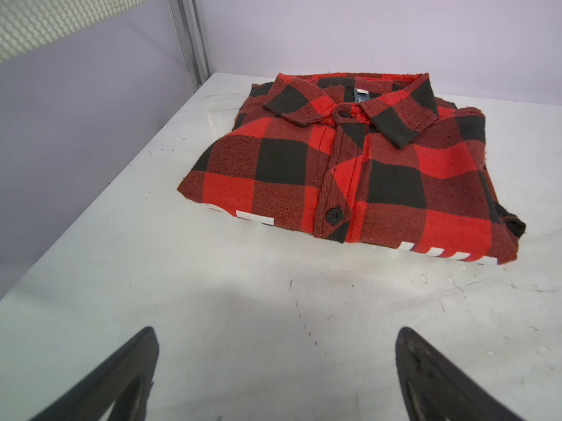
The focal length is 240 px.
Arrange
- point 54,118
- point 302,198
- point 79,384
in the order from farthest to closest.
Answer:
point 54,118 → point 302,198 → point 79,384

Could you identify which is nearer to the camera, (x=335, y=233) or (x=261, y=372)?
(x=261, y=372)

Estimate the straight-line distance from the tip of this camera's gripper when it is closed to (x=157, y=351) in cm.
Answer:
4.9

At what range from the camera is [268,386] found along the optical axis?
0.447ft

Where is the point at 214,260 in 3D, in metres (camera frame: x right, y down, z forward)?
(-0.053, 0.036, 0.187)

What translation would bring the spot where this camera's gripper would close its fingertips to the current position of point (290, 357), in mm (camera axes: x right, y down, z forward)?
(7, 33, 50)

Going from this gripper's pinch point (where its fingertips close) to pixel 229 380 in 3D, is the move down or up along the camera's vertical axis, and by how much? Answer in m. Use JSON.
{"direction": "down", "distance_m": 0.042}

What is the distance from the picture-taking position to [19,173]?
19.9 centimetres

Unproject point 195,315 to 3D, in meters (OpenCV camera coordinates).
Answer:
(-0.058, 0.066, 0.161)

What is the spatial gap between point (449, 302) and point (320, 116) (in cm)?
16.4

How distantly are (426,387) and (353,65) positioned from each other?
394mm

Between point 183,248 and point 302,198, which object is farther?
point 183,248

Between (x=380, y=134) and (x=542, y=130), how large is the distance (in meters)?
0.233

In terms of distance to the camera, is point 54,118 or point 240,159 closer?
point 240,159

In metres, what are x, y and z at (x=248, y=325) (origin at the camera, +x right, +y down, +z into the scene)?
(-0.022, 0.070, 0.156)

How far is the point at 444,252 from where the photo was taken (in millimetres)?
159

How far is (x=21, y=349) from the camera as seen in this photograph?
0.496 feet

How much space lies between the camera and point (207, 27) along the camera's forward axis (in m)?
0.381

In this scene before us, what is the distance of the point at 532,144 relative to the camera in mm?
261

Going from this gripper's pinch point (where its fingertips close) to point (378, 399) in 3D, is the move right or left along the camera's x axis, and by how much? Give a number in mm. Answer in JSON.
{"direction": "right", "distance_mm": 55}

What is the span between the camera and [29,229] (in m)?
0.208

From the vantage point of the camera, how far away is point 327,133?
0.657ft

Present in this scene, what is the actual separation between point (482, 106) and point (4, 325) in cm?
51.8

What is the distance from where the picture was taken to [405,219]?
0.511 ft

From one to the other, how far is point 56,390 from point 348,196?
20.9cm

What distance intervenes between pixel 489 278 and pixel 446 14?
312 mm

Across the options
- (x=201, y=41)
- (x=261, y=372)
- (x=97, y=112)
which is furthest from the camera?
(x=201, y=41)
